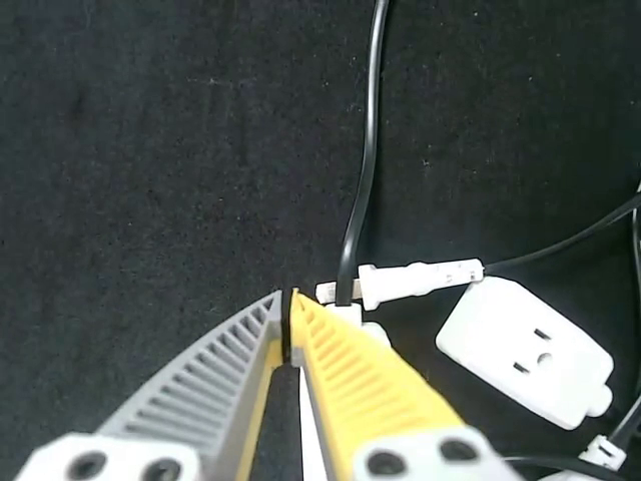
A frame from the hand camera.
From where the picture was taken, the spot at pixel (132, 377) is about 16 centimeters away.
From where the picture was taken, the slim white plug located at (410, 281) is about 14 centimeters away.
From where the picture was taken, the spot at pixel (339, 397) is about 9 centimeters away.
From where the picture was taken, the spot at pixel (125, 304) is about 16 centimeters away.
